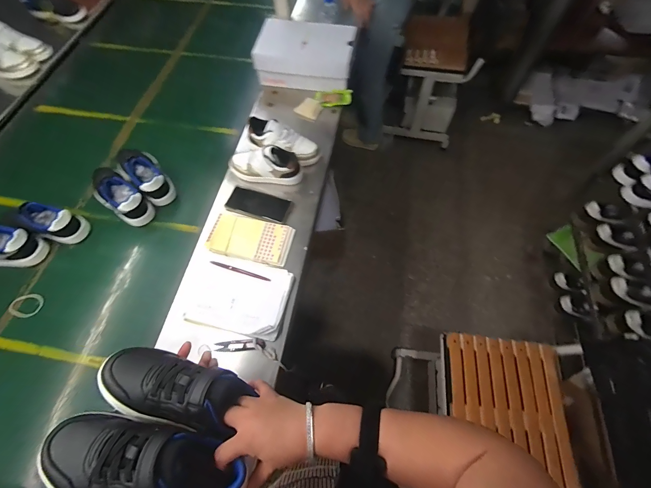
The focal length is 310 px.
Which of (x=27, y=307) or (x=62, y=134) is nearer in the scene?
(x=27, y=307)

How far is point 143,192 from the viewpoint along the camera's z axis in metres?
0.771

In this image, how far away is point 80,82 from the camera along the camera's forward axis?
1.053 m

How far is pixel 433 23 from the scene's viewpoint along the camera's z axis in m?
1.532

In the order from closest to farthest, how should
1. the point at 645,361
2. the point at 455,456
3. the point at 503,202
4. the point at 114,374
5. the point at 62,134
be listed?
the point at 455,456
the point at 114,374
the point at 645,361
the point at 62,134
the point at 503,202

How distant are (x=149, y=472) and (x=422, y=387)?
107.9 centimetres

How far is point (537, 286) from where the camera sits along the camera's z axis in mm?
1357

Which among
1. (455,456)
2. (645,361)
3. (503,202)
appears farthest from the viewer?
(503,202)

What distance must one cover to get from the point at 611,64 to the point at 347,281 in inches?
74.93

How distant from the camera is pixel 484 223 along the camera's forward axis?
1.564 metres

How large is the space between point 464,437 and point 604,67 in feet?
7.672

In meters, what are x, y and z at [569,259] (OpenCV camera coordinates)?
(0.969, 0.063, 1.231)

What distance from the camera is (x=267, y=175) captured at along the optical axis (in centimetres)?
79.5

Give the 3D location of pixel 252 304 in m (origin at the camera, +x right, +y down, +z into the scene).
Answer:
(-0.160, 0.133, 0.674)

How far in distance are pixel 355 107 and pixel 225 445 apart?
4.902ft

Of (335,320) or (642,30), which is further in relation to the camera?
(642,30)

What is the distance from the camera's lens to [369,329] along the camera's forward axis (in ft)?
4.245

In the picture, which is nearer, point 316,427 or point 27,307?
point 316,427

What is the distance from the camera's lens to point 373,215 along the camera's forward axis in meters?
1.596

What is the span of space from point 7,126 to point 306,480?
1.307 metres

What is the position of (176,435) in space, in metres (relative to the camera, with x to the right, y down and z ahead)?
(-0.159, 0.204, 0.328)

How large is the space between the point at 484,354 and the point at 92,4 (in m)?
1.828

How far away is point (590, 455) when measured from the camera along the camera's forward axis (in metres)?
0.950
